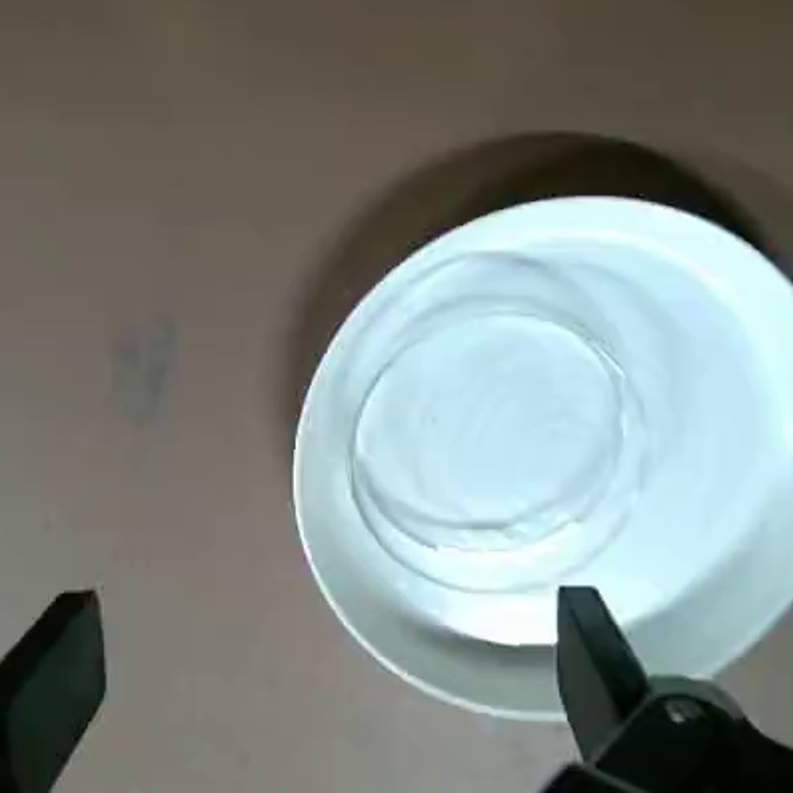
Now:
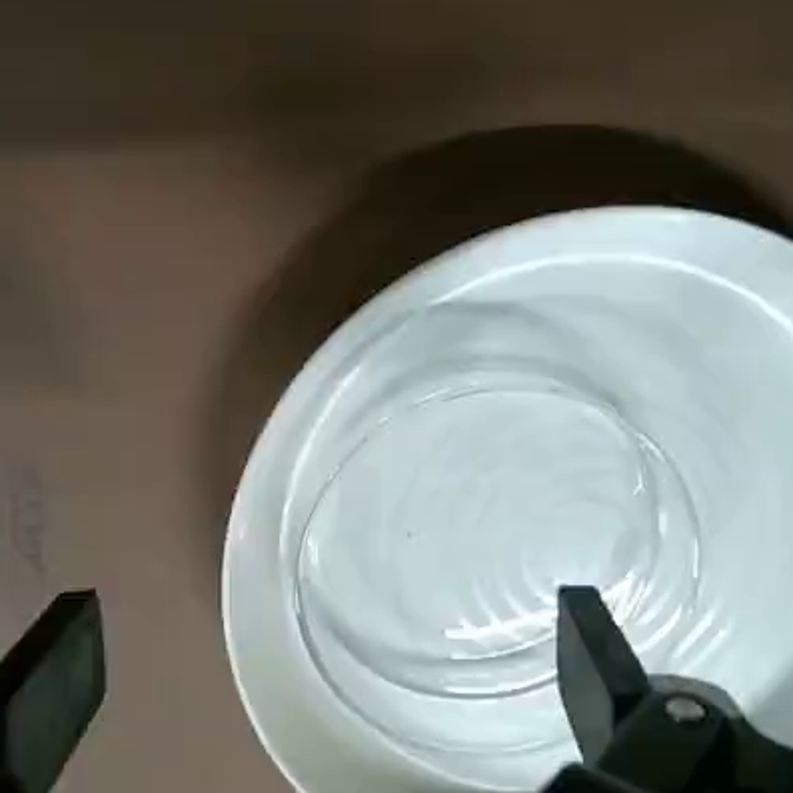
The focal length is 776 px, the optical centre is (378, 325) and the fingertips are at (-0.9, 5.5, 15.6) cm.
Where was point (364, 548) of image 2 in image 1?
[398, 428]
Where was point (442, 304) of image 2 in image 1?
[483, 252]
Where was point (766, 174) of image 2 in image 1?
[727, 187]
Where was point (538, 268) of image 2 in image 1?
[555, 235]
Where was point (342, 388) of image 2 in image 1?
[403, 303]
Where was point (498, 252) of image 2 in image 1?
[528, 219]
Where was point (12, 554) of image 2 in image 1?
[145, 386]
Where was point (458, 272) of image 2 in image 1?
[498, 230]
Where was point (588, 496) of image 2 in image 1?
[571, 416]
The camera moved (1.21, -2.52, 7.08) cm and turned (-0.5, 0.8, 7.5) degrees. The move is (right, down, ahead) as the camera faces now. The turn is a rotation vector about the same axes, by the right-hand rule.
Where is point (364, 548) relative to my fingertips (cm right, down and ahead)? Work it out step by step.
Same point in image 1: (398, 428)
Lens distortion: small
With the camera's turn undone = (398, 428) rotated by (0.5, -0.8, -7.5) degrees = (400, 418)
Disparity in y = 418 − 548 = -130 px
Pixels from centre = 418 − 325 = 93 px
Depth = (focal length × move down − pixels from centre × move ahead) ÷ disparity = (776 × (-2.52) − 93 × 7.08) ÷ (-130) = (-1955.52 − 658.44) ÷ (-130) = -2613.96 ÷ (-130) = 20.1 cm
Right of the camera = (x − centre x) × depth ÷ focal length = (364 − 378) × 20.1 ÷ 776 = -0.4 cm
Down from the camera = (y − centre y) × depth ÷ focal length = (548 − 325) × 20.1 ÷ 776 = 5.8 cm
Offset = (right, down, depth) − fingertips = (-0.4, 5.8, 20.1) − (-0.9, 5.5, 15.6) = (0.5, 0.3, 4.5) cm
Between the fingers? no
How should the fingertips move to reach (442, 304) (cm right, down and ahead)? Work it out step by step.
Same point in image 1: (483, 252)
Lens distortion: small
With the camera's turn undone = (483, 252) rotated by (0.5, -0.8, -7.5) degrees = (461, 233)
Disparity in y = 233 − 304 = -71 px
Pixels from centre = 233 − 325 = -92 px
Depth = (focal length × move down − pixels from centre × move ahead) ÷ disparity = (776 × (-2.52) − (-92) × 7.08) ÷ (-71) = (-1955.52 − (-651.36)) ÷ (-71) = -1304.16 ÷ (-71) = 18.4 cm
Right of the camera = (x − centre x) × depth ÷ focal length = (442 − 378) × 18.4 ÷ 776 = 1.5 cm
Down from the camera = (y − centre y) × depth ÷ focal length = (304 − 325) × 18.4 ÷ 776 = -0.5 cm
Offset = (right, down, depth) − fingertips = (1.5, -0.5, 18.4) − (-0.9, 5.5, 15.6) = (2.4, -6.0, 2.8) cm
Between the fingers? no
